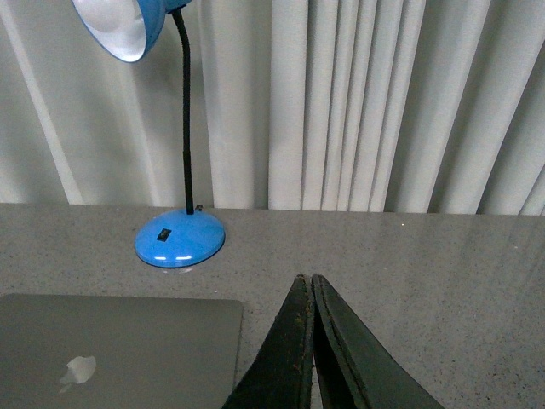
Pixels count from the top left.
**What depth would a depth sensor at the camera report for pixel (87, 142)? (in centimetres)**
Its depth is about 59.4 cm.

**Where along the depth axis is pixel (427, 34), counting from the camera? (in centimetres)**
The depth is 48.5 cm.

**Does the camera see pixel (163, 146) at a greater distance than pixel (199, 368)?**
Yes

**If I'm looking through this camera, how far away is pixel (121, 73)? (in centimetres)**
Approximately 52.4 cm.

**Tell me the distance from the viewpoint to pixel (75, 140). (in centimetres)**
Pixel (75, 140) sits about 57.8 cm away.

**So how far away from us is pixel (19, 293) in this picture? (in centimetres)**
About 43.3 cm.

